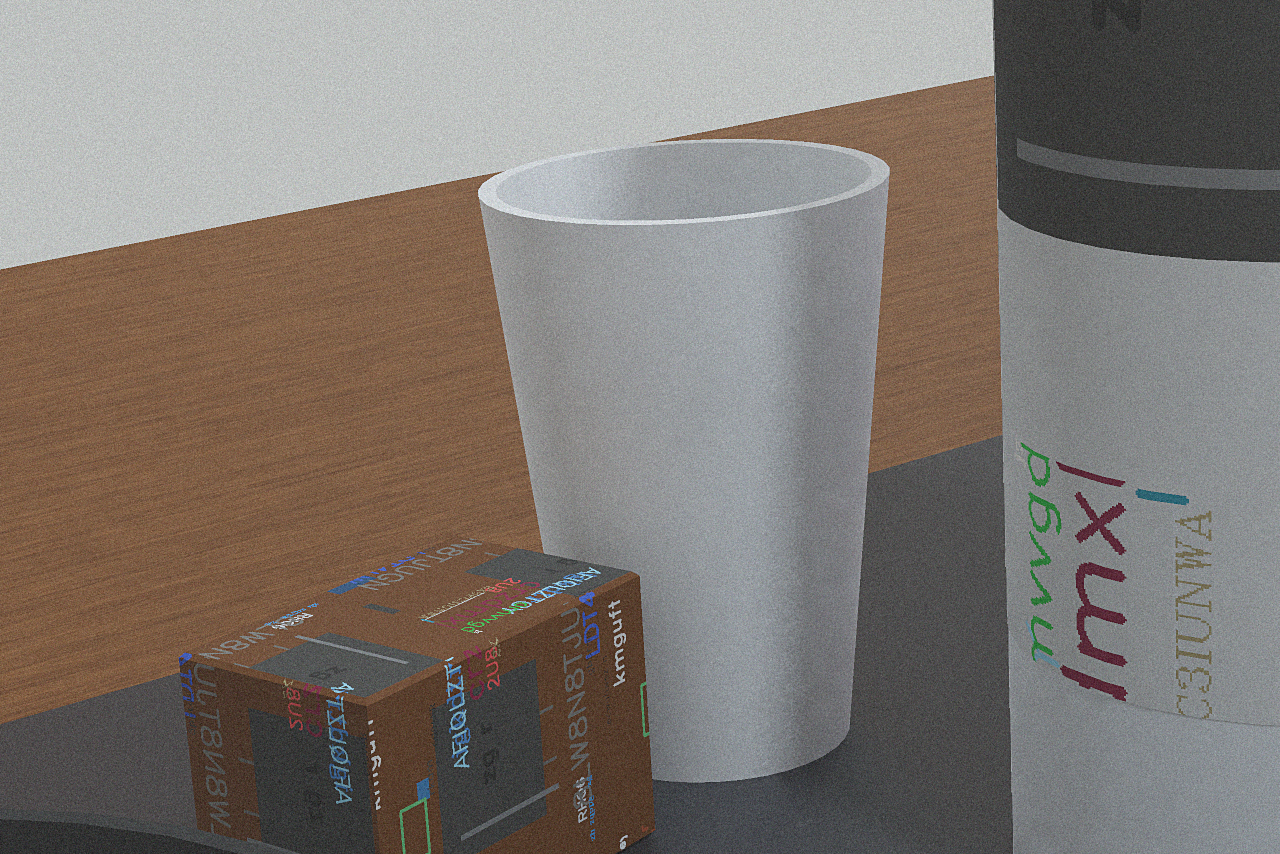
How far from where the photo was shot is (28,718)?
0.533 metres

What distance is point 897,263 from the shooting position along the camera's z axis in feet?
15.084

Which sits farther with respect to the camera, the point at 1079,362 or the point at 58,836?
the point at 1079,362

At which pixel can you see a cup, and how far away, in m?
(705,417), 0.462 m

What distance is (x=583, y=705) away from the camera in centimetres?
44.8

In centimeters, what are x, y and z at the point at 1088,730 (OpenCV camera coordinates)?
(6.4, 4.3, 41.2)

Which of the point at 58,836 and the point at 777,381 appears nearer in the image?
the point at 58,836

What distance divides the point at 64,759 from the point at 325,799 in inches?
4.30

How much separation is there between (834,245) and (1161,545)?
0.089 metres

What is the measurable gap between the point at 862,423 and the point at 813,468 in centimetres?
1.5

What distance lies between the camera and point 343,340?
14.207ft

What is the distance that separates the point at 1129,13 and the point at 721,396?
10.9 centimetres

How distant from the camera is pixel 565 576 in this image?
0.454 m

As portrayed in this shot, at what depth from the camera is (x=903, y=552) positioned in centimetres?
59.3

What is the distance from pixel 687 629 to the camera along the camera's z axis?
476 mm

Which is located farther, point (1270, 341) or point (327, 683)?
point (327, 683)

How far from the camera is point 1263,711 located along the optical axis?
394 millimetres

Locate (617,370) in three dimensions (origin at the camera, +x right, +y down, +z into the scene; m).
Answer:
(-0.004, -0.009, 0.461)
